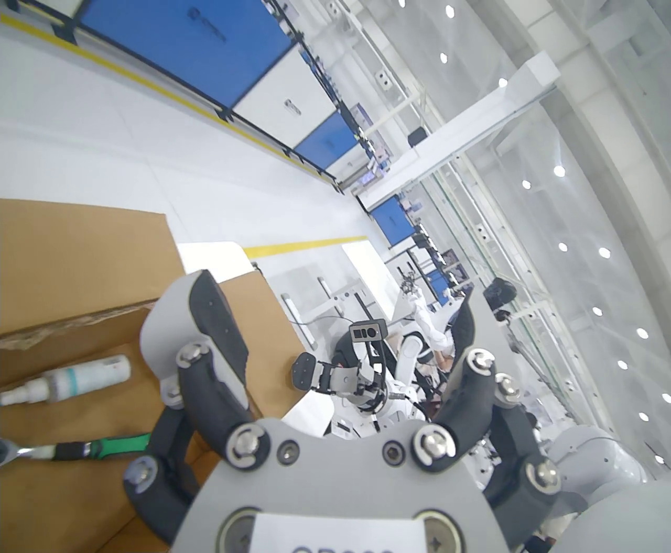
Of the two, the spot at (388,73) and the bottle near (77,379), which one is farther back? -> the spot at (388,73)
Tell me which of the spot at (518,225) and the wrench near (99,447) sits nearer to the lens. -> the wrench near (99,447)
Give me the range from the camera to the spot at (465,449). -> 0.2 feet
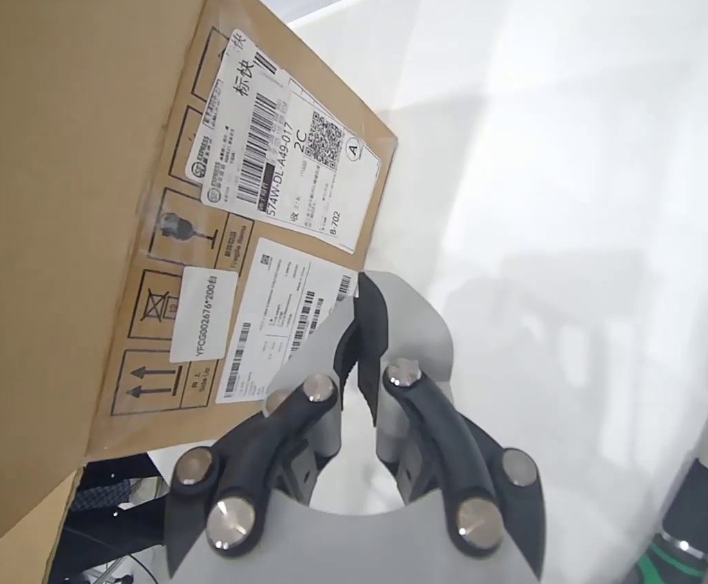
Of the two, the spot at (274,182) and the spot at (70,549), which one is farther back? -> the spot at (70,549)
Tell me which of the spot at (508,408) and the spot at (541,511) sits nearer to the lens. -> the spot at (541,511)
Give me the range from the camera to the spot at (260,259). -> 0.6 feet
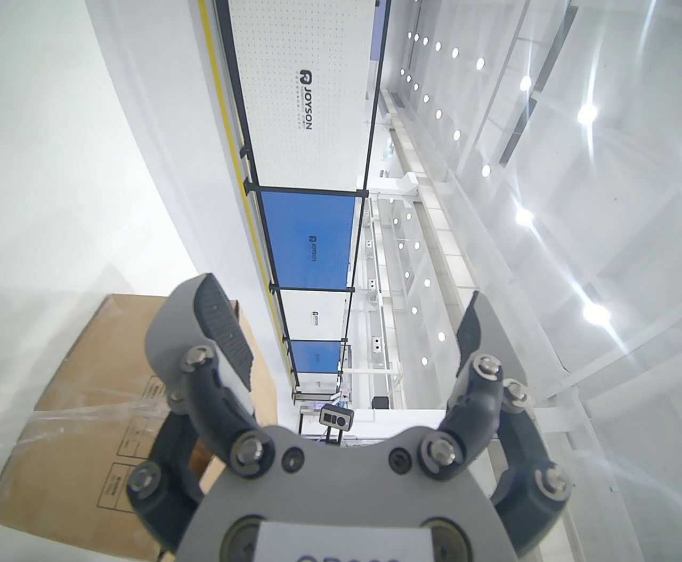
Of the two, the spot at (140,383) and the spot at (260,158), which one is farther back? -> the spot at (260,158)
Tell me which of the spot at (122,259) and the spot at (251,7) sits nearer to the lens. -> the spot at (122,259)
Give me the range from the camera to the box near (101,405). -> 0.7 feet
